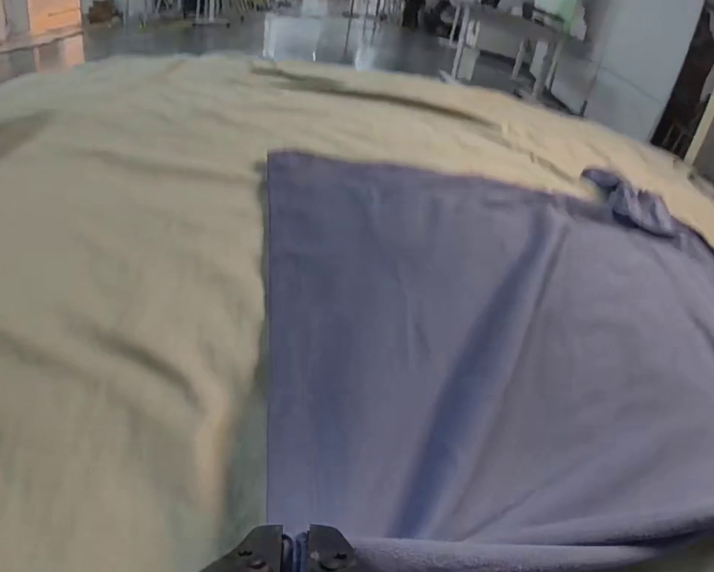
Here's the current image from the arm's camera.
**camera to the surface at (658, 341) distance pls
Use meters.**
0.317 meters or so.

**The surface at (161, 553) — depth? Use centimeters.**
13.6 centimeters, roughly.

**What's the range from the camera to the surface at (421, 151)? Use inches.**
I'd estimate 20.0 inches.

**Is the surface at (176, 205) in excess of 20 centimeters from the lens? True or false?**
true

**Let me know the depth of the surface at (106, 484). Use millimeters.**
The depth is 152 millimeters.

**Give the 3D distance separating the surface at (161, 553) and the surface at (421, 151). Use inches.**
Around 19.2 inches, point to point.

